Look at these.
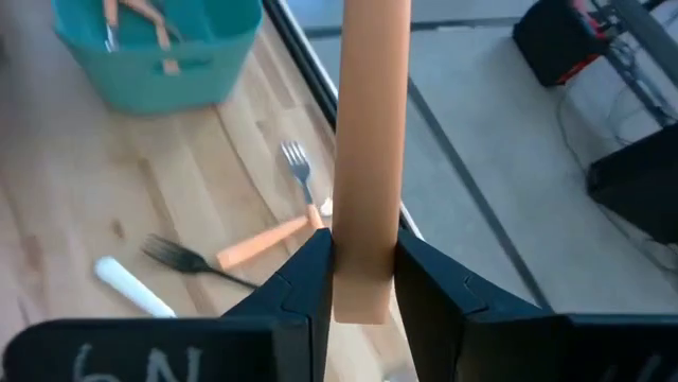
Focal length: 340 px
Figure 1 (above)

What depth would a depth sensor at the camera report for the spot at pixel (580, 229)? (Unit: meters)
1.87 metres
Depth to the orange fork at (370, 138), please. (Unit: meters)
0.09 metres
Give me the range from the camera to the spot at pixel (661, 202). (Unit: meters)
1.84 metres
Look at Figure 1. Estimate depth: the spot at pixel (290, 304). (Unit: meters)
0.06 metres
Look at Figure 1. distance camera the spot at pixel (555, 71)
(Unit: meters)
2.21 metres
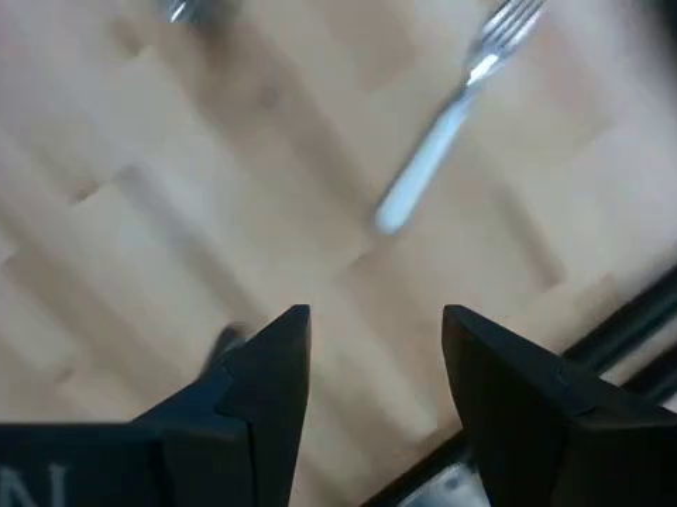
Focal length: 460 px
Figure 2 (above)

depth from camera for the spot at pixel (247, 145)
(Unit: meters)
0.28 metres
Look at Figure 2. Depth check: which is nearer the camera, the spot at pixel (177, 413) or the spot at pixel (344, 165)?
the spot at pixel (177, 413)
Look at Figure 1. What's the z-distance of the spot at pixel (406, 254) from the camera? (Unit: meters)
0.09 metres
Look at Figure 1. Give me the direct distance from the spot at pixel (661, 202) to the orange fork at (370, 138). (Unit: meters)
2.46 metres
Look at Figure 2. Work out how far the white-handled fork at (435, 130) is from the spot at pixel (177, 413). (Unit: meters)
0.26 metres
